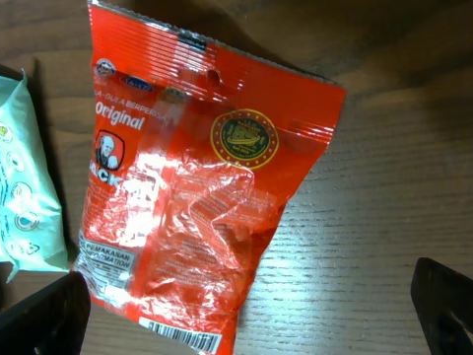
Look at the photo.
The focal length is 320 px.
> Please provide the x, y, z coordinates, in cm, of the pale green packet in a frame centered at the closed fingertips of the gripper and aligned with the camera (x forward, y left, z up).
(9.5, 14.4, 1.5)
